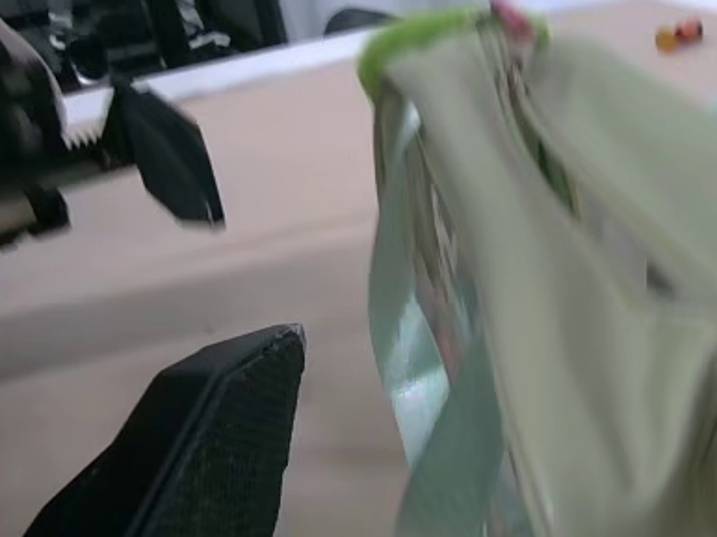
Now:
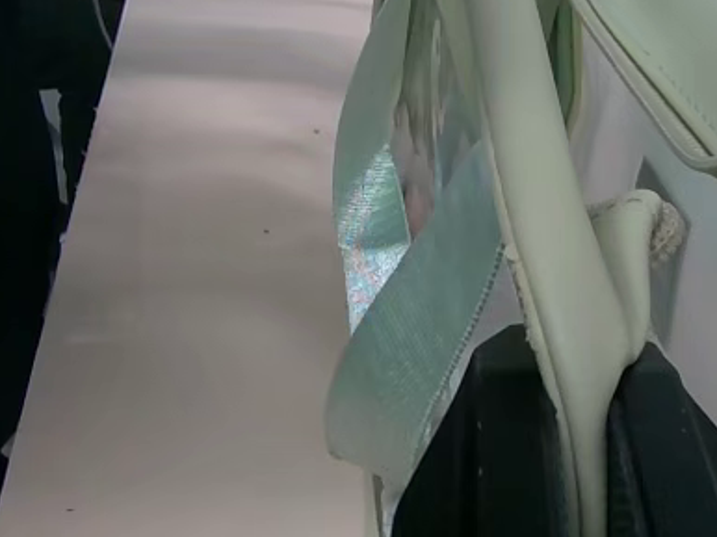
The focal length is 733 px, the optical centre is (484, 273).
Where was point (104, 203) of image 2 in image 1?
[20, 475]
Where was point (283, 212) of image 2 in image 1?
hidden
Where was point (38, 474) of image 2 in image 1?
out of view
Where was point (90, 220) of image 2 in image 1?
[9, 498]
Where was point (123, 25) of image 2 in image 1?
out of view
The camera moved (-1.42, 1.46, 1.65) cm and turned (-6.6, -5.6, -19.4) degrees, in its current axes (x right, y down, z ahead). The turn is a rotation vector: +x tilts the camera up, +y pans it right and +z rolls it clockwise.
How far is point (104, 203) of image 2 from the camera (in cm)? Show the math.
Match in image 1: (20, 475)
Lens distortion: too large to triangulate
Depth ~ 31.0 cm
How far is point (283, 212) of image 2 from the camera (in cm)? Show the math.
Match in image 1: hidden, so can't triangulate
Depth ~ 32.4 cm
